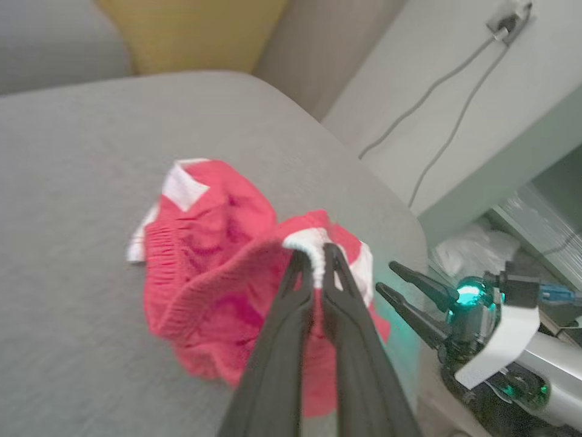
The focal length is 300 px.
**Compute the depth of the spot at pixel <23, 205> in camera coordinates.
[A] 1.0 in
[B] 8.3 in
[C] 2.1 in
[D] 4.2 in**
[B]

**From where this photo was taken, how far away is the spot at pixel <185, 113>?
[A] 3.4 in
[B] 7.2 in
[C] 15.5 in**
[C]

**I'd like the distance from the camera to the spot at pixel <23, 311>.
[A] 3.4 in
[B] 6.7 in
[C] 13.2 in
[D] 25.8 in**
[B]

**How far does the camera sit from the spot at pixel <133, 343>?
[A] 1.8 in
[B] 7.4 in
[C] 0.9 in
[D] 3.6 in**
[B]

